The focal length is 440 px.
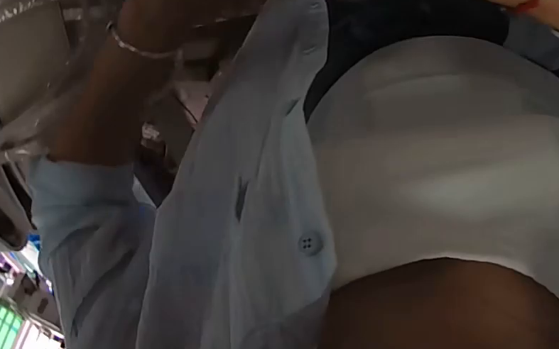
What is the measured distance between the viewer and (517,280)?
153mm

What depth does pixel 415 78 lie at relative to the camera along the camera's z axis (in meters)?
0.29

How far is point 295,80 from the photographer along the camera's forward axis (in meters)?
0.29

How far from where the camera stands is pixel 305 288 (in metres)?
0.18

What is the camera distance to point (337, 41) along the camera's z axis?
407mm

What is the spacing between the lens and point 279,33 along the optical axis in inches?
14.83

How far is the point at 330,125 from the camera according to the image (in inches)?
13.01

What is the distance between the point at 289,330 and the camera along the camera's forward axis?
17.1cm
